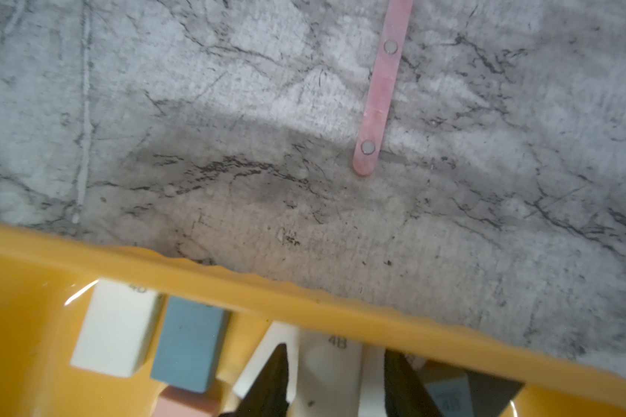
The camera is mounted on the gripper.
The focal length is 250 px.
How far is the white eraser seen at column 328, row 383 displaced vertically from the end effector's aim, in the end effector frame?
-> 0.5 cm down.
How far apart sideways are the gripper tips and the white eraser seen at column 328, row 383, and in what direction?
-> 0.4 cm to the left.
